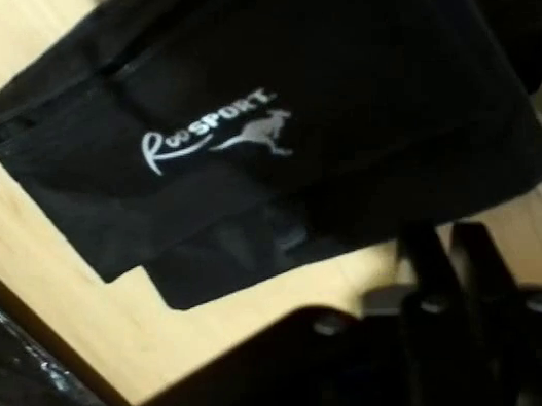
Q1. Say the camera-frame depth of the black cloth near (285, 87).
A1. 188 mm

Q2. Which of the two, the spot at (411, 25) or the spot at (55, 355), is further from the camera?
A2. the spot at (55, 355)

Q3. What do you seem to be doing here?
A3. Possibly reaching for the black fabric item

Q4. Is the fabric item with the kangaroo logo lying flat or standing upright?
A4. Lying flat

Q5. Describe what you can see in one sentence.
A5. A black fabric item with a silver RooSport logo and kangaroo lies on a light wooden surface, with black gripper parts in the foreground.

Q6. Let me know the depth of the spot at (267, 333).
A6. 121 mm

